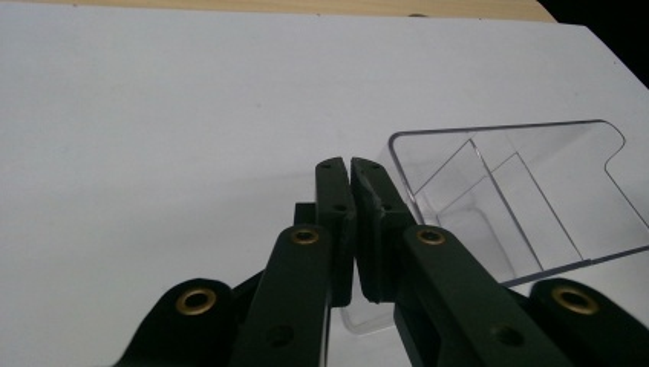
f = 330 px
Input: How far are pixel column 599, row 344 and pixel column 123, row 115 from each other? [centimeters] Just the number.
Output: 24.6
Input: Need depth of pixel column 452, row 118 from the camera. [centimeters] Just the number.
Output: 29.0
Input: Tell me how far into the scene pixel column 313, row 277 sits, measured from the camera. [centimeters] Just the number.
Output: 6.3
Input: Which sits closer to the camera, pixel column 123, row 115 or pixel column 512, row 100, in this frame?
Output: pixel column 123, row 115
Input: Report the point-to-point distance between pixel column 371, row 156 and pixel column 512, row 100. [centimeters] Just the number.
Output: 18.1
